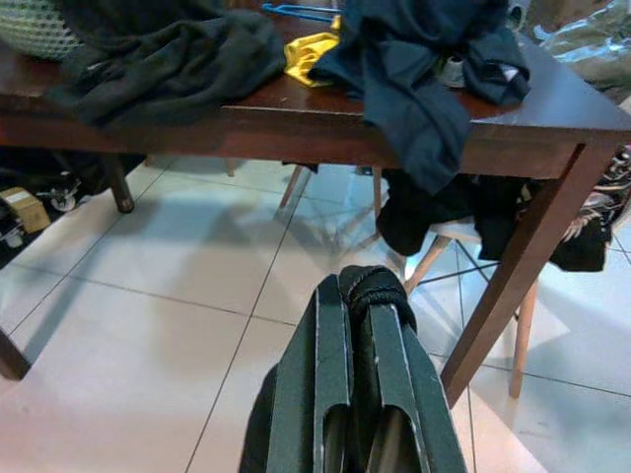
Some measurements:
The z-distance from the camera to the spot at pixel x=325, y=64 is 469 millimetres.
Of the pair the spot at pixel x=278, y=40 and the spot at pixel x=111, y=107, the one farther out is the spot at pixel x=278, y=40.
Seen from the camera, the spot at pixel x=361, y=237 lies at a depth of 1332 millimetres.
From the viewpoint of this photo, the spot at pixel x=259, y=330 is 1039 millimetres away.
